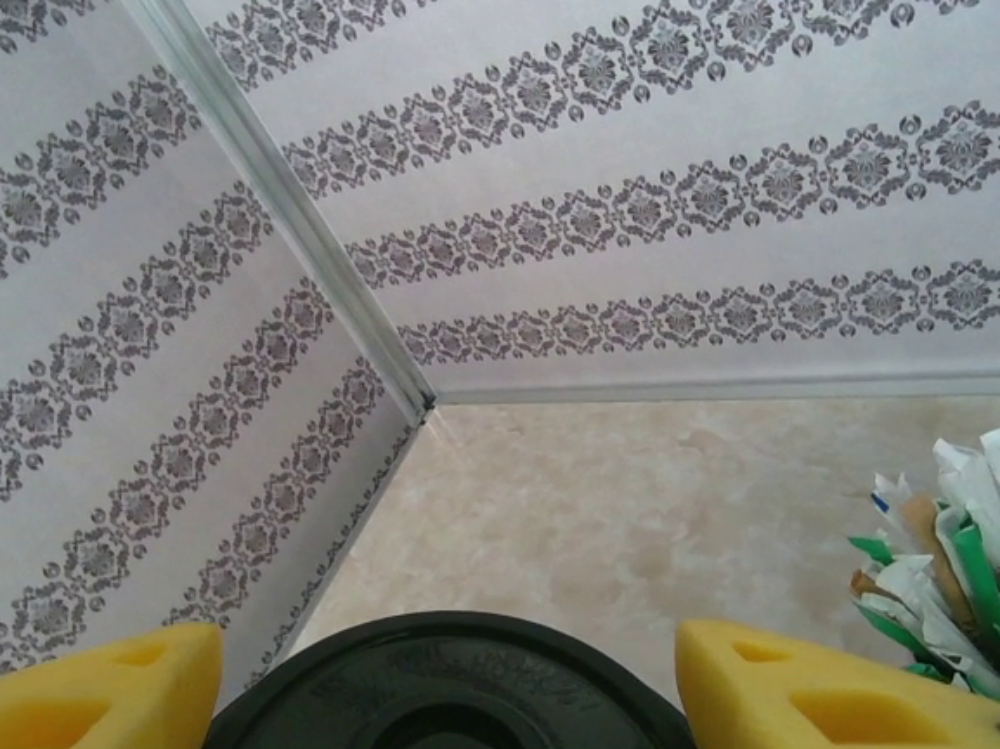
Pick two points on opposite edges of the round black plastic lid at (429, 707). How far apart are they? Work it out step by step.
Real size ≈ 5.8 cm
Edges: (231, 707), (671, 707)
Size in pixels = 671 - 231 = 440 px
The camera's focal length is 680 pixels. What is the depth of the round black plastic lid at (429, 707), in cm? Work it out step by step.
Distance from the camera = focal length * real size / size in pixels = 680 * 5.8 / 440 = 9.0 cm
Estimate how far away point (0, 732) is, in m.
0.070
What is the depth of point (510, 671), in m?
0.094
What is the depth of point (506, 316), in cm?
81.1
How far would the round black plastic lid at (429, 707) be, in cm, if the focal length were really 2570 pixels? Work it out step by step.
Distance from the camera = focal length * real size / size in pixels = 2570 * 5.8 / 440 = 33.9 cm
